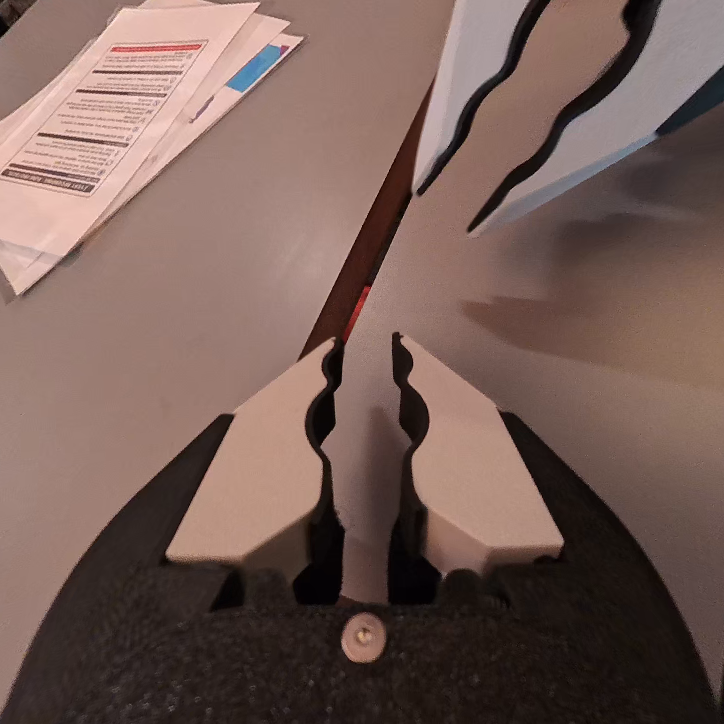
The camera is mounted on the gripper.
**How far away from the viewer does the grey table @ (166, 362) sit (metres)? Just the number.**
0.211

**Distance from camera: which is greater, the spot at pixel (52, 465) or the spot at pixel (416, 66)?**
spot at pixel (416, 66)

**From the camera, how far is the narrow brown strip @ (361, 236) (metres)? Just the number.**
0.210

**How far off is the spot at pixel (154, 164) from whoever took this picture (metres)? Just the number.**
0.290

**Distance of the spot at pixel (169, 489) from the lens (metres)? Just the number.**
0.075

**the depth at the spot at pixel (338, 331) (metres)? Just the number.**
0.190

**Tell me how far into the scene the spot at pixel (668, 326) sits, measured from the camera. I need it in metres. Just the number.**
0.148

